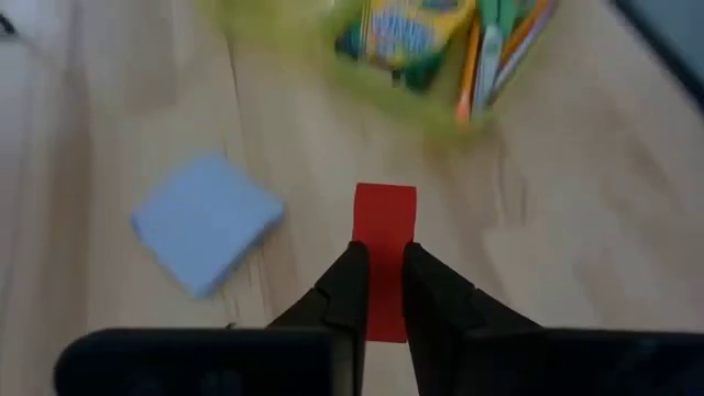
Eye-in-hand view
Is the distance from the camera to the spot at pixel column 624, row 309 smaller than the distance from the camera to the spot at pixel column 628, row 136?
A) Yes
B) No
A) Yes
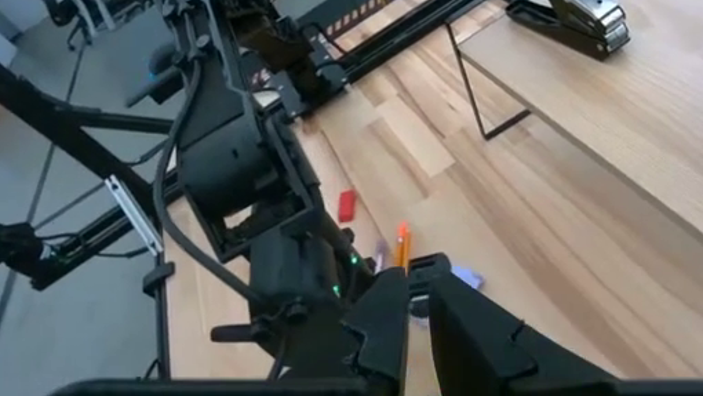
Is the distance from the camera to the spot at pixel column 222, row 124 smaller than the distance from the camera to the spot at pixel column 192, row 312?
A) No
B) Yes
B) Yes
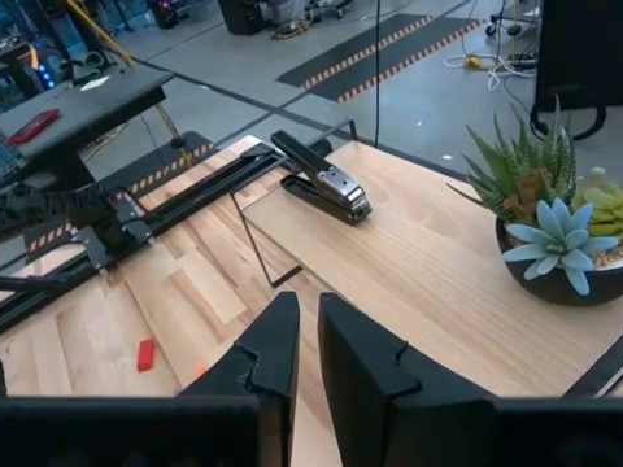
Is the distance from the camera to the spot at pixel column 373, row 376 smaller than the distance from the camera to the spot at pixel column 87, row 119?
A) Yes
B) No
A) Yes
